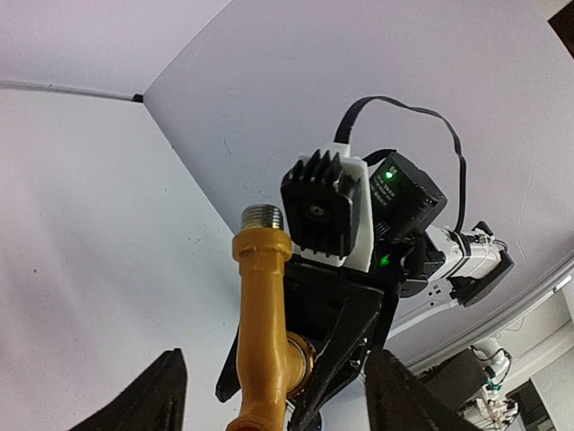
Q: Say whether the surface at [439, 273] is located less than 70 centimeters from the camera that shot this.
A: yes
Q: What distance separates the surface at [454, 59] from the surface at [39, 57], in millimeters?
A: About 859 millimeters.
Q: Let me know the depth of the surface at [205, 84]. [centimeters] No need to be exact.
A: Maybe 72 centimeters.
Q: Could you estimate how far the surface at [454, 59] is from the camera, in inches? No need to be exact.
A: Close to 21 inches.
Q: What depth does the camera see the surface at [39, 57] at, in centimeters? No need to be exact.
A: 41 centimeters, roughly.
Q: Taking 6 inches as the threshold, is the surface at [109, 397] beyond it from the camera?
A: yes
